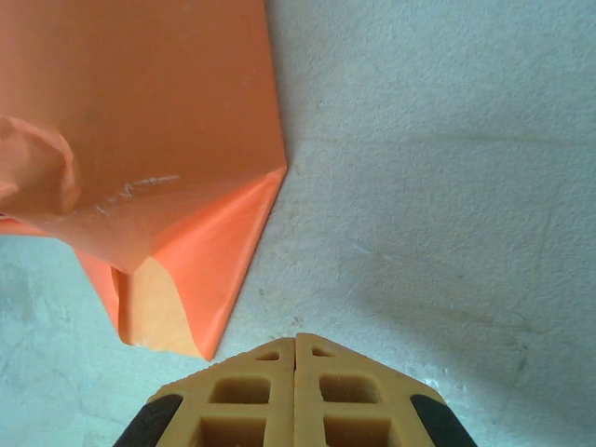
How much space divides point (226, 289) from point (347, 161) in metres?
0.064

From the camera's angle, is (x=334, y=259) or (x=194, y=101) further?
(x=334, y=259)

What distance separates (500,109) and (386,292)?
5.4 centimetres

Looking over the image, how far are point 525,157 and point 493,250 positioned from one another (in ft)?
0.073

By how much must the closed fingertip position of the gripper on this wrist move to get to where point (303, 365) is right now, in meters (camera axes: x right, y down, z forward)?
(0.001, -0.004, -0.019)

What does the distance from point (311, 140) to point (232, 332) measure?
78 millimetres

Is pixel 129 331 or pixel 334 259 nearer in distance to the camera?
pixel 334 259

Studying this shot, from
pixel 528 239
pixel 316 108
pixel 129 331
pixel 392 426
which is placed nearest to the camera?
pixel 392 426

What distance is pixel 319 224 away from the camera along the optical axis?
0.370 feet

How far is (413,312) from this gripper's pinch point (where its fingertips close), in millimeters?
33

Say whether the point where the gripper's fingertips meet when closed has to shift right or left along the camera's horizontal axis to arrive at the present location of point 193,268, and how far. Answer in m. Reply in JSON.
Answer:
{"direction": "left", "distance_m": 0.038}

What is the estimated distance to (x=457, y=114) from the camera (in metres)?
0.088

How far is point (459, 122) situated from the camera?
8.8 centimetres

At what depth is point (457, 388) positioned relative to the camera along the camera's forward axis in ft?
0.313

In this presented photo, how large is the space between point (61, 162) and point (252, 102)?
5.1 centimetres

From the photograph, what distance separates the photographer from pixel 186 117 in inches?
3.44

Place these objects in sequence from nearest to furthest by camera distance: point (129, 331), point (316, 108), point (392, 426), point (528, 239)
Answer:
point (392, 426)
point (528, 239)
point (316, 108)
point (129, 331)

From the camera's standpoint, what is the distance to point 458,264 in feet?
0.301

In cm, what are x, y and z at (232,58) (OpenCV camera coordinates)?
(-1.7, -4.3, 9.6)

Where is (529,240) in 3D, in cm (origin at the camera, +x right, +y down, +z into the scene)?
(5.3, 0.4, 8.3)

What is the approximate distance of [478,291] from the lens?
0.090 metres

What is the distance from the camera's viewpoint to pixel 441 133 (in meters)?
0.090

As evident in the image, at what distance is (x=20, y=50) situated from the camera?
0.223 ft

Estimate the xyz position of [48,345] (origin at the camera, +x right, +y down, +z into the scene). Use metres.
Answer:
(-0.158, 0.080, 0.233)

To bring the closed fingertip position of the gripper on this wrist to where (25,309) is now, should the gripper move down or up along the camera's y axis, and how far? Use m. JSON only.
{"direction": "down", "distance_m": 0.026}
